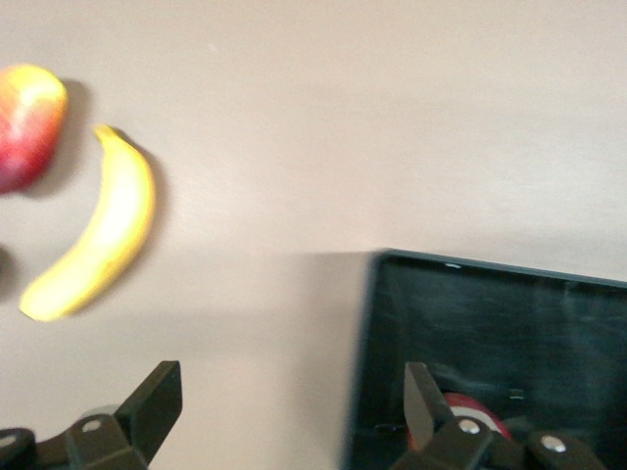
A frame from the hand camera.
### Should a person facing the camera turn left to look at the yellow banana?
no

### Starting a slow upward pan at the bottom of the picture, which would a viewer see before the other: the red-and-yellow mango-like fruit at pixel column 24, row 122 or the yellow banana?
the yellow banana

### If a pan meant to centre the red-and-yellow mango-like fruit at pixel column 24, row 122 went the wrong way, which edge of the view would the red-and-yellow mango-like fruit at pixel column 24, row 122 drift toward, left or right?
left

